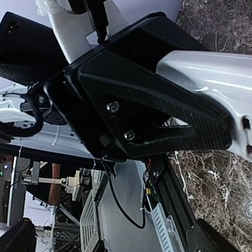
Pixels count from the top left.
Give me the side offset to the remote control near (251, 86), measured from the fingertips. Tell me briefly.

Maybe 4.3 cm right.

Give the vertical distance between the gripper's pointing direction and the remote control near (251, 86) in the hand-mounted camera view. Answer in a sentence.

Jog 6.9 cm up.

